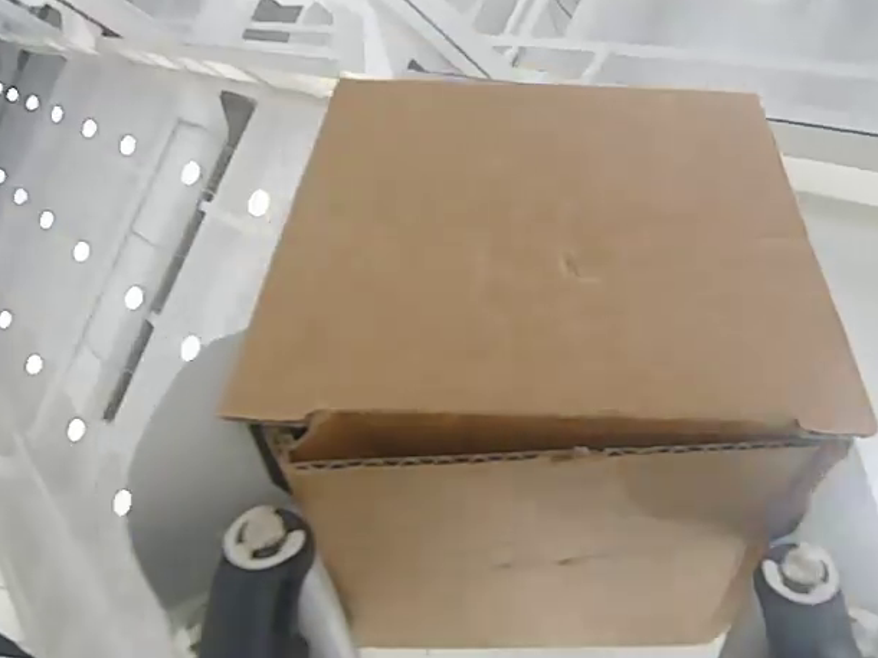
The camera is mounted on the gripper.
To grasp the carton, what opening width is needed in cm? 8.4
